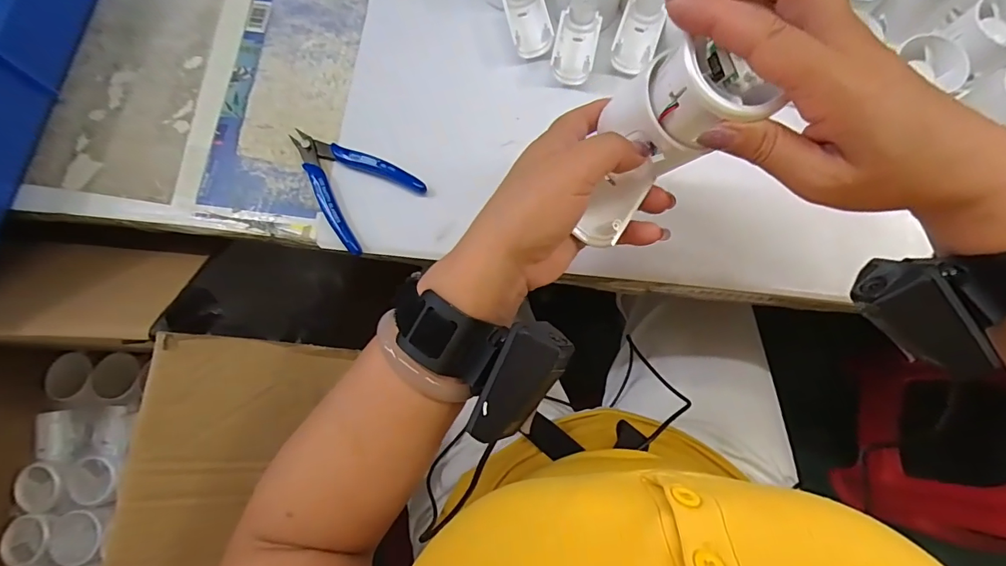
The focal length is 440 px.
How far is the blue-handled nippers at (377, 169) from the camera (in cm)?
36.8
